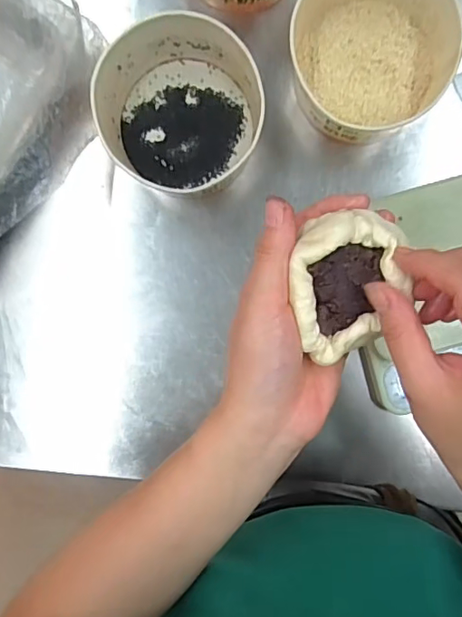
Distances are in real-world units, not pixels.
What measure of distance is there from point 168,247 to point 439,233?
24.7cm

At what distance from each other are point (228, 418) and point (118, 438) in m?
0.279

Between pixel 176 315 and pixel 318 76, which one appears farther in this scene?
pixel 176 315

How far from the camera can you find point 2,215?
0.430 m

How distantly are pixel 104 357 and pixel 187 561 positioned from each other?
27.3 cm

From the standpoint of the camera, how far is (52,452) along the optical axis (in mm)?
512

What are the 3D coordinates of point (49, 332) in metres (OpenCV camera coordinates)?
(-0.173, 0.025, 0.514)

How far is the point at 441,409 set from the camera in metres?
0.252

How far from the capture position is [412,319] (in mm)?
257

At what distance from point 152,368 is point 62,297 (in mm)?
109

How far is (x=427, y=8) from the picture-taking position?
46.1cm

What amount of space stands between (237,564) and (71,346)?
0.291 meters

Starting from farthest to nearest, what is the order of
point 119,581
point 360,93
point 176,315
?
1. point 176,315
2. point 360,93
3. point 119,581

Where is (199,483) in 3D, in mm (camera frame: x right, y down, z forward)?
(-17, 96, 281)

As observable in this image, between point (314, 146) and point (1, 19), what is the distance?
27.3 cm

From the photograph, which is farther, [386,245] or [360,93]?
[360,93]

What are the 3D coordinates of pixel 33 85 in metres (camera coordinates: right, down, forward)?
(-0.158, -0.177, 0.458)

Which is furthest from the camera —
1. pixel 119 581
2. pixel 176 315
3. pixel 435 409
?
pixel 176 315

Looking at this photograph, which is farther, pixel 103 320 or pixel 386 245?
pixel 103 320

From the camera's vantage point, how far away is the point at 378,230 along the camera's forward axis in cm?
27.1

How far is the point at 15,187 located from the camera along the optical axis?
425mm

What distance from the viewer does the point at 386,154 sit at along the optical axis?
49.8cm

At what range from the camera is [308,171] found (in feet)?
1.628
